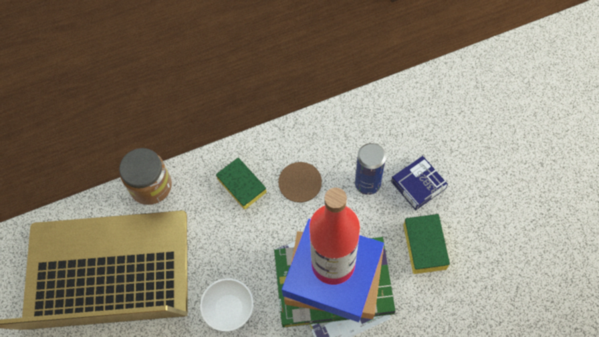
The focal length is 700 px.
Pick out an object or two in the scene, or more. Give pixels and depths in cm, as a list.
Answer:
- sponge (426, 244): 132.5 cm
- box (419, 182): 138.7 cm
- bottle (333, 239): 102.0 cm
- bowl (226, 304): 132.2 cm

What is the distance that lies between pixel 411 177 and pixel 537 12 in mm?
1598

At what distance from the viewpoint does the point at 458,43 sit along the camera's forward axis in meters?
2.645

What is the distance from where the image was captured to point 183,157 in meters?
1.458

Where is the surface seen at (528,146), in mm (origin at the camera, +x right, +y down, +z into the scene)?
(470, -45, 1443)

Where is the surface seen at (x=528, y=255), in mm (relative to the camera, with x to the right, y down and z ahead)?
(439, 167, 1347)

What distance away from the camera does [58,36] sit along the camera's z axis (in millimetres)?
2719

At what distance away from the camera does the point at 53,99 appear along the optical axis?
2.599m

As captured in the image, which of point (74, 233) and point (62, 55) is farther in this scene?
point (62, 55)

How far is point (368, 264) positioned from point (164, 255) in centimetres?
40.4

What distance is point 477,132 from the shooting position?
146.1 centimetres

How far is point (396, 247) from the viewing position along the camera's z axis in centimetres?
136.2

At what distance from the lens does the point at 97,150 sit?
2506mm

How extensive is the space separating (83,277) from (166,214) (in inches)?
7.72

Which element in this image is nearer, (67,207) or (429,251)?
(429,251)

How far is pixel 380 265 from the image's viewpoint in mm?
1264

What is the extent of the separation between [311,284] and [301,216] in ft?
0.703
